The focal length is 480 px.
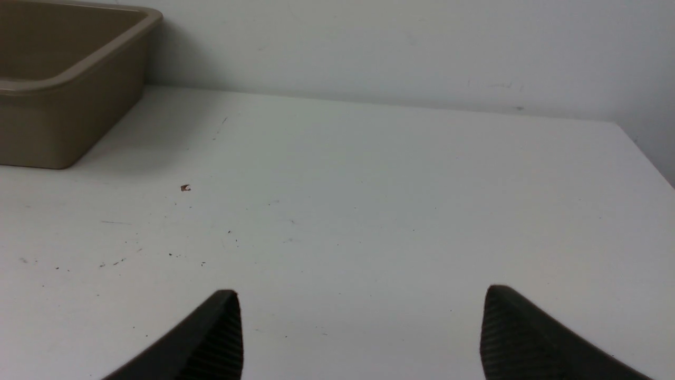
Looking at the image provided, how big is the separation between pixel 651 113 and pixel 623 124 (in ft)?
0.105

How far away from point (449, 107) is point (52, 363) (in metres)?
0.475

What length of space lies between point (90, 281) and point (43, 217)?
9.3cm

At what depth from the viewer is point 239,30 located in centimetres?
54.7

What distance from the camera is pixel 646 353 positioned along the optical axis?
0.292 m

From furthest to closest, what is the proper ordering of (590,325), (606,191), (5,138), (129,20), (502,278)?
(129,20) > (606,191) > (5,138) > (502,278) > (590,325)

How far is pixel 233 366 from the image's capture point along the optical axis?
110mm

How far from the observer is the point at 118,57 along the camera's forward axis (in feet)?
1.486

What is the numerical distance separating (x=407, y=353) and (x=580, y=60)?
1.389 feet

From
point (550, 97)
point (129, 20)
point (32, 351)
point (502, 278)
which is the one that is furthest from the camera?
point (550, 97)

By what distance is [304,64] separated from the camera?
1.857 feet

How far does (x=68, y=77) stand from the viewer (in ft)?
1.196

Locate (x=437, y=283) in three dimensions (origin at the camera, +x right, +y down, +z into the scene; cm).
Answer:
(6.3, 5.9, 33.4)

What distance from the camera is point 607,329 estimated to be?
30.6cm

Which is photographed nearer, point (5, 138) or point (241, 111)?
point (5, 138)

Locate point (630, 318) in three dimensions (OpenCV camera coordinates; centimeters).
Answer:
(18.6, 7.9, 31.5)

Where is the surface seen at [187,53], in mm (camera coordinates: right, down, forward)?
(-189, -171, 568)

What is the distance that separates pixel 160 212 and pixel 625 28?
1.671ft

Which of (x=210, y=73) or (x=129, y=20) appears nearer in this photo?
(x=129, y=20)

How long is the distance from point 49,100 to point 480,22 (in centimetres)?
42.2

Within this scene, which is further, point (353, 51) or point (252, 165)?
point (353, 51)

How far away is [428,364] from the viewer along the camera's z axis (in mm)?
280

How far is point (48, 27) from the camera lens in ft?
1.722
